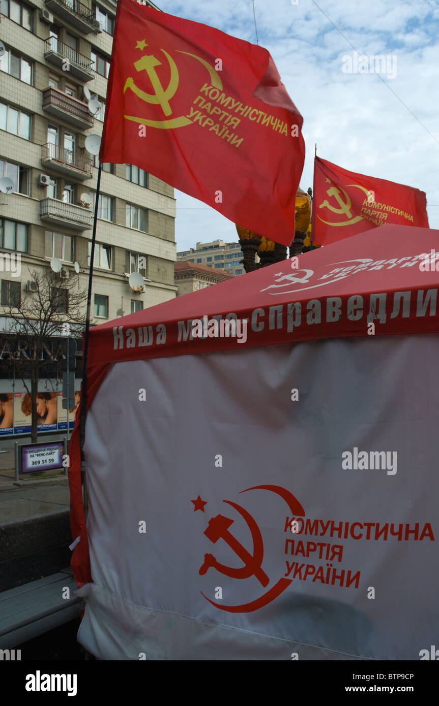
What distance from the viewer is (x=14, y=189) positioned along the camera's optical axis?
24.3m

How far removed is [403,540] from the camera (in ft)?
8.50

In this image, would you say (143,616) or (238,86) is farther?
(238,86)

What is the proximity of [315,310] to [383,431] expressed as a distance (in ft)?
2.35

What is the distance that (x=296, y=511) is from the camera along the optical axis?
288 centimetres

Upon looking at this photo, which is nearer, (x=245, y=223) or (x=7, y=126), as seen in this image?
(x=245, y=223)

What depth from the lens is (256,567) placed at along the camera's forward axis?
9.78 ft

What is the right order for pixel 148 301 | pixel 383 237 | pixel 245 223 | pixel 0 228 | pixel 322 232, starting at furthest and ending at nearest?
pixel 148 301, pixel 0 228, pixel 322 232, pixel 245 223, pixel 383 237

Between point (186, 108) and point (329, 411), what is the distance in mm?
2850

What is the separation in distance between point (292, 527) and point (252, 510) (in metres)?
0.27

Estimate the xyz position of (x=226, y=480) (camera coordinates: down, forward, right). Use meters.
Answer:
(0.76, 3.16, 0.04)

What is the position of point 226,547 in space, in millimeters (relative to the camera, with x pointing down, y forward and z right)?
(1136, 3113, 41)

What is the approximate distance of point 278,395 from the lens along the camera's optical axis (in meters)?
3.00

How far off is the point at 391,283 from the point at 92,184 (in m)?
28.1

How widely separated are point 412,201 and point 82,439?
718 centimetres

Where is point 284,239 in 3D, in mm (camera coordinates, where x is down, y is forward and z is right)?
(-1023, 4828, 584)

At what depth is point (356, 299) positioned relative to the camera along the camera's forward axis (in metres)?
2.72

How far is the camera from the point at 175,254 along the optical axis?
34.1 m

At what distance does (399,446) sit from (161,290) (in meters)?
30.6

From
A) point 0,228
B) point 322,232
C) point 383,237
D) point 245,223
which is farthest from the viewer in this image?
point 0,228

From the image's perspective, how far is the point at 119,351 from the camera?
12.4ft

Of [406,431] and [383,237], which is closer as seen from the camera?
[406,431]

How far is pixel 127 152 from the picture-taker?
400cm
